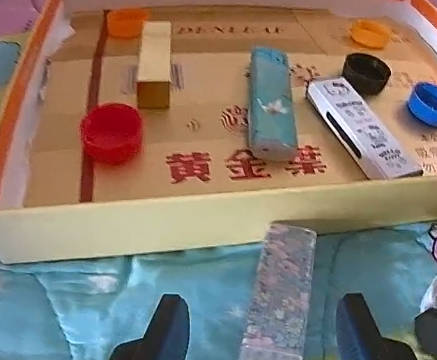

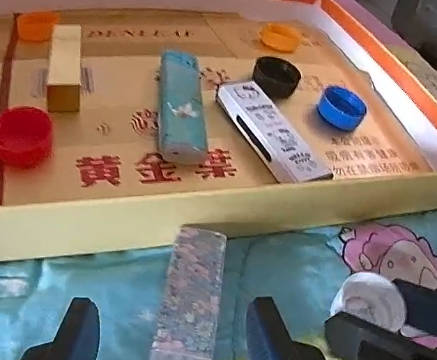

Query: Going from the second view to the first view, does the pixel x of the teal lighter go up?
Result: yes
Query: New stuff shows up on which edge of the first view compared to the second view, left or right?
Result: left
